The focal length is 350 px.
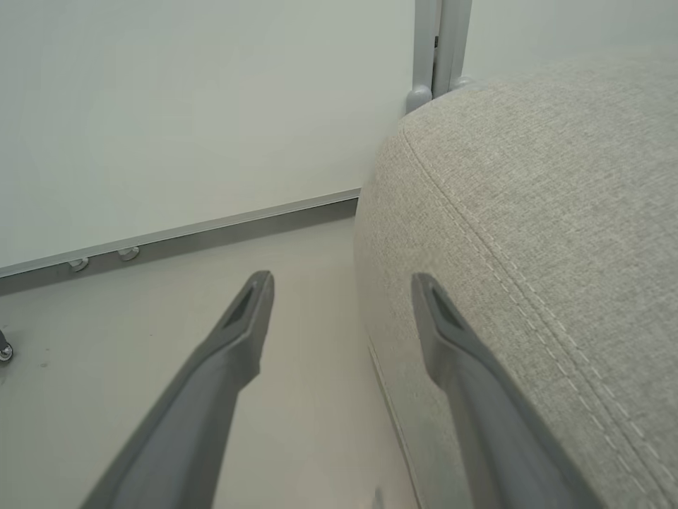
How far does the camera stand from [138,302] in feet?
1.949

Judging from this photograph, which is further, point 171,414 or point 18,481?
point 18,481

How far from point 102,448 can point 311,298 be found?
0.347 m

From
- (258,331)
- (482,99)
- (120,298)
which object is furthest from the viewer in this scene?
(120,298)

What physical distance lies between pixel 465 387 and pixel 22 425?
653 mm

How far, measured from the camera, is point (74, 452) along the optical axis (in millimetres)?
431

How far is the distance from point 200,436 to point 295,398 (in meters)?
0.421

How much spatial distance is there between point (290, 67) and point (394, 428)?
483mm

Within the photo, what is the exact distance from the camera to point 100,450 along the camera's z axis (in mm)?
429

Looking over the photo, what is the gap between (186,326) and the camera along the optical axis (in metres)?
0.549

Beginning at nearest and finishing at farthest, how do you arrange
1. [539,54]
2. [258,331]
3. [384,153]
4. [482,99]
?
[258,331] → [482,99] → [384,153] → [539,54]

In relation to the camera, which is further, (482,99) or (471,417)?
(482,99)

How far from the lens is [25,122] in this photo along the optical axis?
43.1 centimetres

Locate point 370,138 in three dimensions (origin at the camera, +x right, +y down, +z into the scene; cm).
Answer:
(5.1, -18.9, 56.4)

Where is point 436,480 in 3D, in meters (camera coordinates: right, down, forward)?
(0.059, 0.137, 0.208)

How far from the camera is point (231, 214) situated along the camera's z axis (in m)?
0.609

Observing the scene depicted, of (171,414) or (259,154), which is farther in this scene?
(259,154)

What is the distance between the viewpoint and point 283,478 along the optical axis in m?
0.390

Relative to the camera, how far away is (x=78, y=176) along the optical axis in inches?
19.67

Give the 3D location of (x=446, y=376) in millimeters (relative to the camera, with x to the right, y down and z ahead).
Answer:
(25, 29, 82)

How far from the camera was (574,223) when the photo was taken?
14.9cm

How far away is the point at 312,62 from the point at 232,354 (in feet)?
1.571

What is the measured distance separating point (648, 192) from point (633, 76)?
0.373ft
